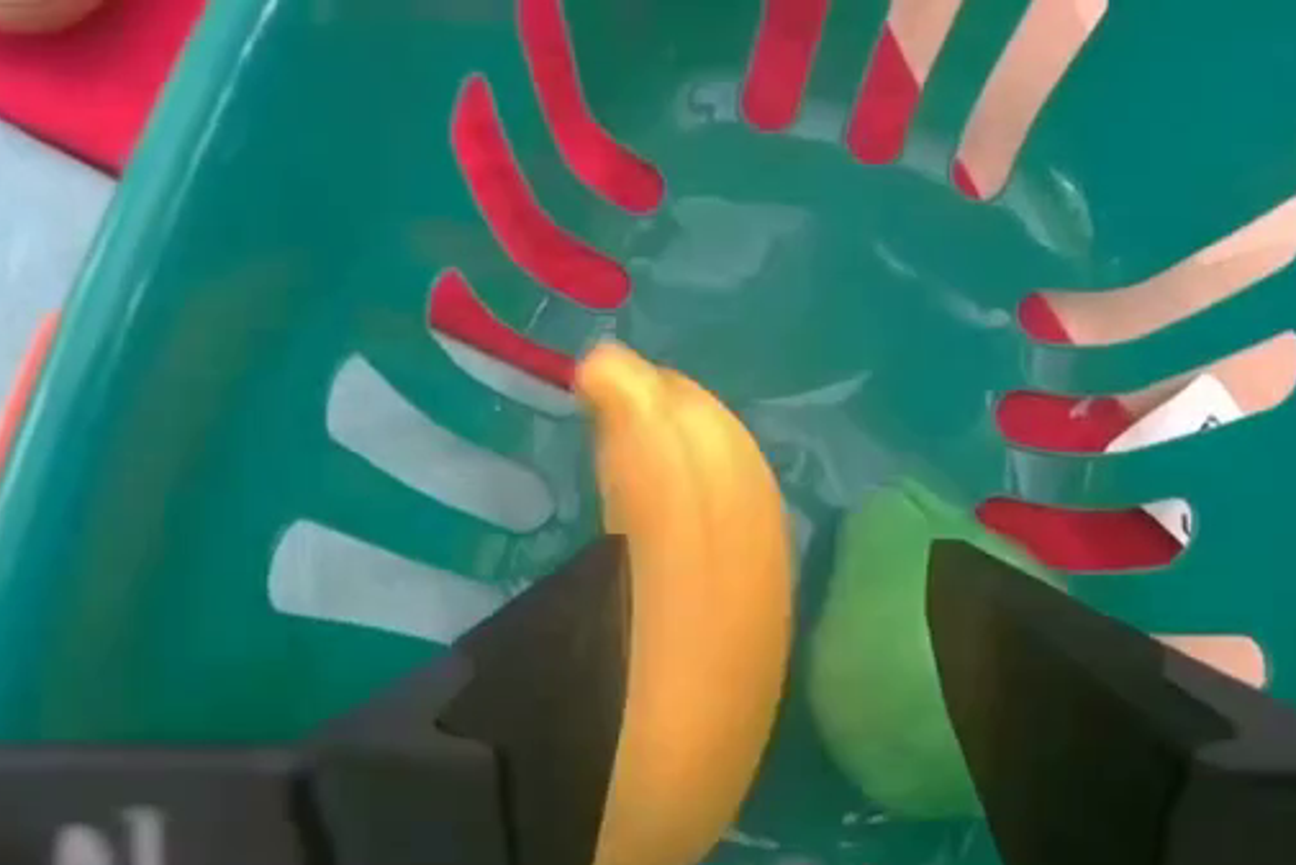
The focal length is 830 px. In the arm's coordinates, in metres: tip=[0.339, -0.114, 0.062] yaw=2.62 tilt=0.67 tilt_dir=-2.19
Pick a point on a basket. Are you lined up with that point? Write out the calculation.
Basket: pixel (186, 386)
Going straight down, the gripper lands at: (749, 622)
Offset right in the picture ≈ -0.069 m
Offset up in the picture ≈ 0.019 m
Picture right, in the arm's axes = (cos(yaw), sin(yaw)) = (cos(2.62), sin(2.62)) = (-0.867, 0.498)
Picture up, in the arm's axes = (-sin(yaw), cos(yaw)) = (-0.498, -0.867)
Move = offset right × picture right + offset up × picture up = -0.069 × (-0.867, 0.498) + 0.019 × (-0.498, -0.867) = (0.050, -0.051) m
Target = tip + move = (0.339, -0.114) + (0.050, -0.051) = (0.389, -0.165) m
Distance to move = √(0.050² + (-0.051)²) = 0.071 m
Lined up (within 0.02 m)? 0.071 ≥ 0.02, so no
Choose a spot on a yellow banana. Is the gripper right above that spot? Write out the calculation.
Yellow banana: pixel (686, 604)
Going straight down, the gripper lands at: (749, 622)
Offset right in the picture ≈ -0.010 m
Offset up in the picture ≈ 0.002 m
Picture right, in the arm's axes = (cos(yaw), sin(yaw)) = (cos(2.62), sin(2.62)) = (-0.867, 0.498)
Picture up, in the arm's axes = (-sin(yaw), cos(yaw)) = (-0.498, -0.867)
Move = offset right × picture right + offset up × picture up = -0.010 × (-0.867, 0.498) + 0.002 × (-0.498, -0.867) = (0.008, -0.007) m
Target = tip + move = (0.339, -0.114) + (0.008, -0.007) = (0.347, -0.121) m
Distance to move = √(0.008² + (-0.007)²) = 0.011 m
Lined up (within 0.02 m)? 0.011 < 0.02, so yes
